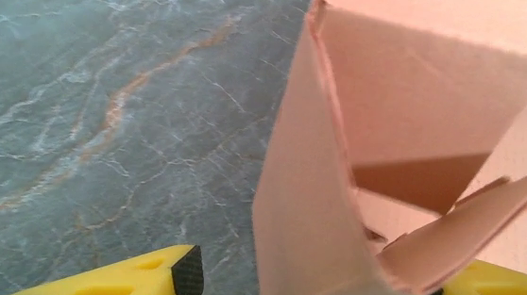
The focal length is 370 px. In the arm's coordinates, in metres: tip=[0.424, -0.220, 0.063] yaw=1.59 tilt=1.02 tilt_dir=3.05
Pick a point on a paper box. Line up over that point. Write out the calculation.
Paper box: pixel (416, 22)
Going straight down, the gripper lands at: (302, 262)
Error right in the picture ≈ 0.007 m
Error up in the picture ≈ 0.022 m
Picture right, in the arm's axes = (cos(yaw), sin(yaw)) = (cos(1.59), sin(1.59)) = (-0.019, 1.000)
Picture up, in the arm's axes = (-sin(yaw), cos(yaw)) = (-1.000, -0.019)
Move = error right × picture right + error up × picture up = 0.007 × (-0.019, 1.000) + 0.022 × (-1.000, -0.019) = (-0.022, 0.007) m
Target = tip + move = (0.424, -0.220) + (-0.022, 0.007) = (0.402, -0.213) m
Length of the move = √((-0.022)² + 0.007²) = 0.023 m
Already lined up (within 0.02 m)? 0.023 ≥ 0.02, so no
